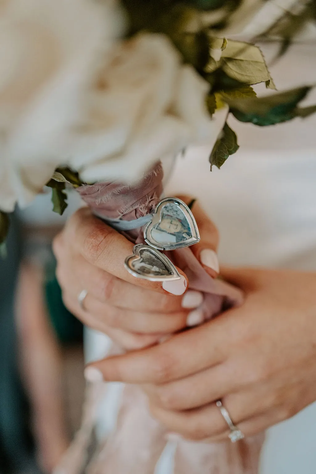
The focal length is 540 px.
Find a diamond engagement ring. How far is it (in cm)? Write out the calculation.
Pixel: (232, 427)
Opposite edges: (217, 400), (239, 440)
Span in the image = sqrt((239 - 217)^2 + (440 - 400)^2) = 46 px
Actual span ≈ 1.9 cm
Depth = focal length * actual span / span in the image = 540 * 1.9 / 46 = 22.3 cm
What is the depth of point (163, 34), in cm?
12.4
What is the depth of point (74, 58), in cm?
11.5
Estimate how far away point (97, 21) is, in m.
0.12
